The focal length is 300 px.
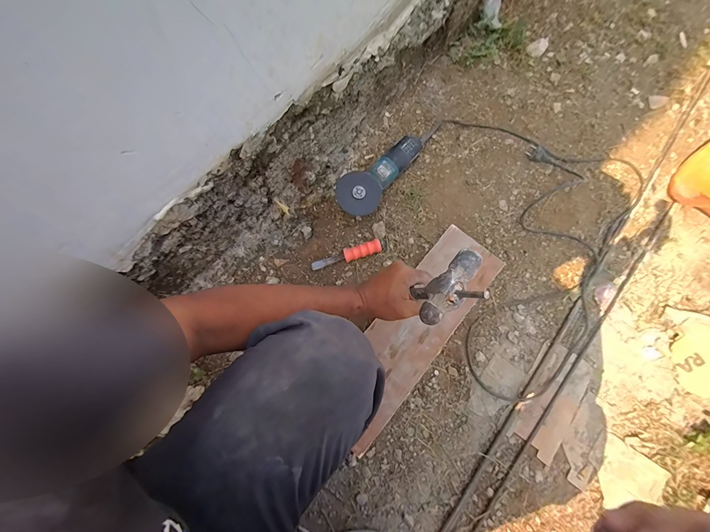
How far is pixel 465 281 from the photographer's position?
0.37 metres

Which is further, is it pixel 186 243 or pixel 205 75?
pixel 186 243

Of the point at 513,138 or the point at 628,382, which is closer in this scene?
the point at 628,382

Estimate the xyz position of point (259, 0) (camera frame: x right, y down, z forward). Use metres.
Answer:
(-0.126, -0.351, 0.397)

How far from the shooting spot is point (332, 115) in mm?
674

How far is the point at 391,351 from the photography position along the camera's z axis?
663 mm

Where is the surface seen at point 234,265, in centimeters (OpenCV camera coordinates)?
(-28.9, -0.1, 72.2)

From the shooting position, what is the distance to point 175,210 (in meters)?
0.51

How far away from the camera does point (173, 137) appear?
1.399 feet

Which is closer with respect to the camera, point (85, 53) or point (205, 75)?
point (85, 53)

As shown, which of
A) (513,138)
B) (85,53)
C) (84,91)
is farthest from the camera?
(513,138)

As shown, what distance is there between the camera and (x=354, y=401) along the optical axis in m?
0.30

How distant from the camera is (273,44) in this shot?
448 millimetres

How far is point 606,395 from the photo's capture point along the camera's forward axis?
2.145 ft

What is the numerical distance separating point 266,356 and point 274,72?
43.7 centimetres

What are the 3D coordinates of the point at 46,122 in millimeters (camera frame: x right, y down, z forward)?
(-283, -132, 275)

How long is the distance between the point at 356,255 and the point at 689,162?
876 mm

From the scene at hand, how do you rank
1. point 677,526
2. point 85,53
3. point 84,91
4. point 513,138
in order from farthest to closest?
point 513,138, point 84,91, point 85,53, point 677,526

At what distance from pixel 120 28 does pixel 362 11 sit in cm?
42.7

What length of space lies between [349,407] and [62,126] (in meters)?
0.40

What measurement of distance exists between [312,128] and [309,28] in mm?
196

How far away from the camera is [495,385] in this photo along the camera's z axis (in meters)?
0.64

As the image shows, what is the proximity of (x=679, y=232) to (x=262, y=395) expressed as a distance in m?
1.01
